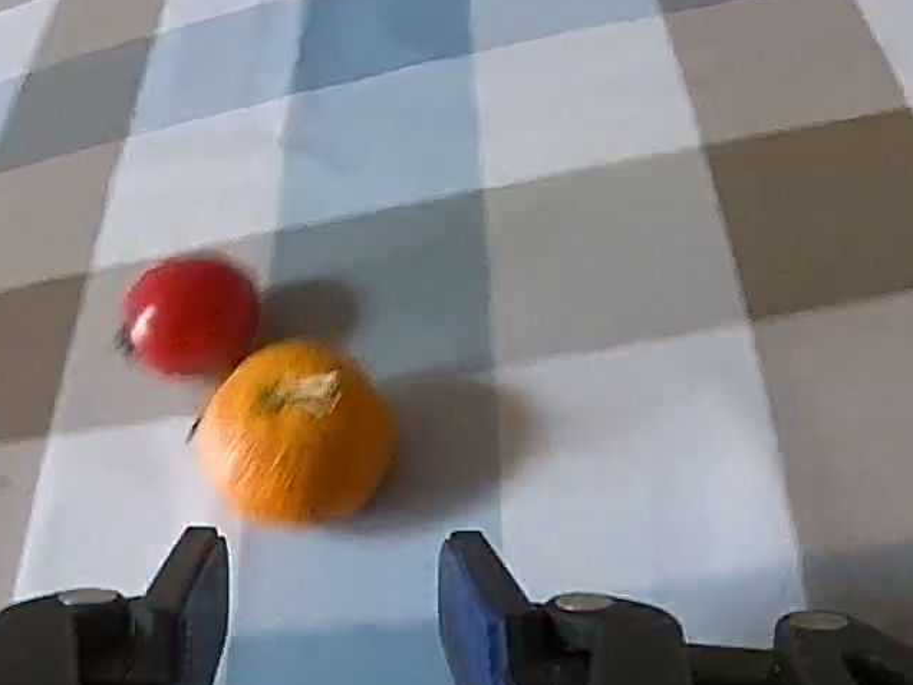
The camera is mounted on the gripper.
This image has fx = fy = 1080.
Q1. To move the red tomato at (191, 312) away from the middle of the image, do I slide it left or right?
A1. Left

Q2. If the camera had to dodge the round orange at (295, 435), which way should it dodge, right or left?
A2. Right

